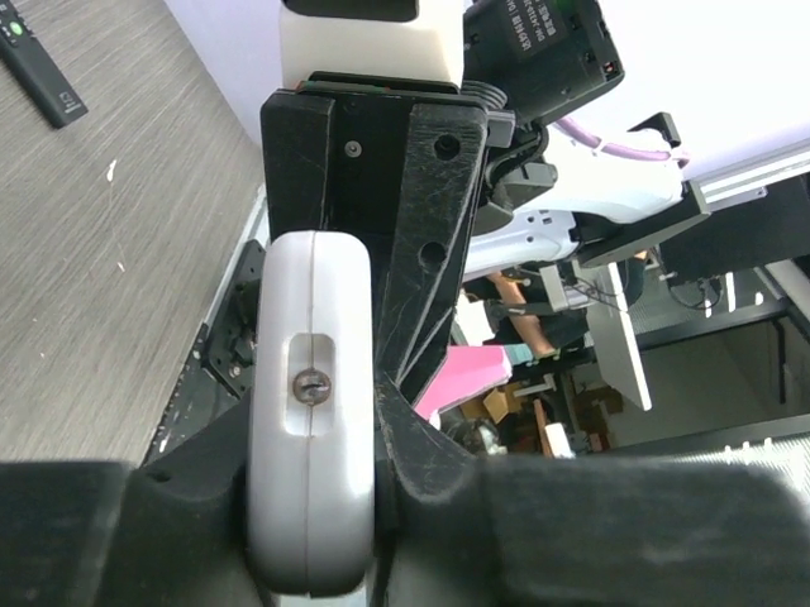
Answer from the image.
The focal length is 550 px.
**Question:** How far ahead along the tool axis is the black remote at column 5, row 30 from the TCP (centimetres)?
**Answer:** Approx. 32.2 cm.

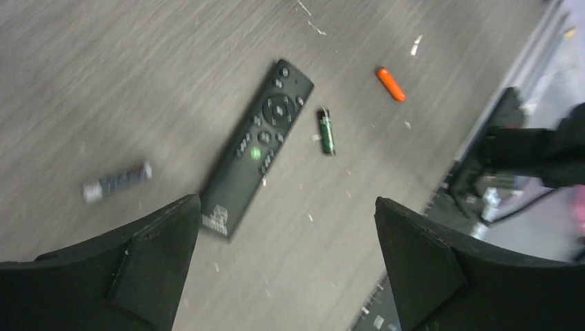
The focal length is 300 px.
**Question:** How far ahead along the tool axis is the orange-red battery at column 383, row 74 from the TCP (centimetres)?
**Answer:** Approx. 18.5 cm.

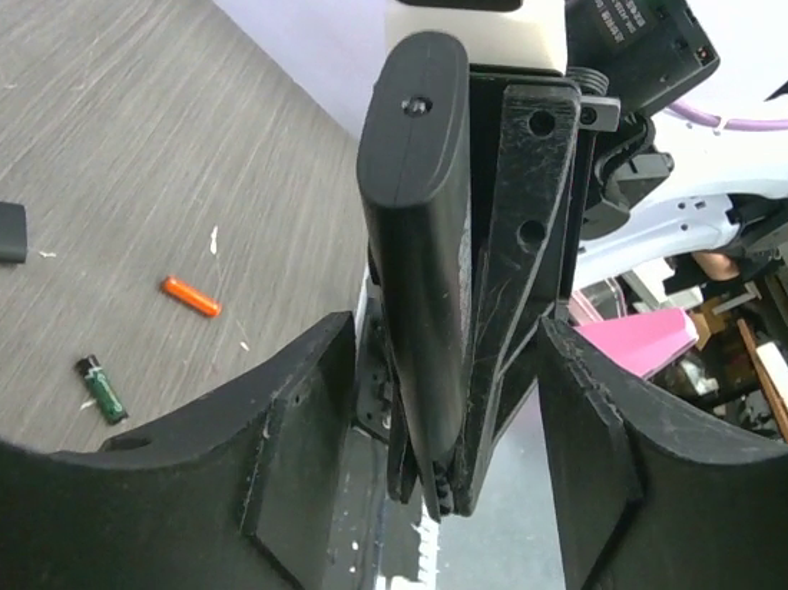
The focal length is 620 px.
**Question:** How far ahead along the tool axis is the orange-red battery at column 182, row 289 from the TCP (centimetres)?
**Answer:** Approx. 17.4 cm.

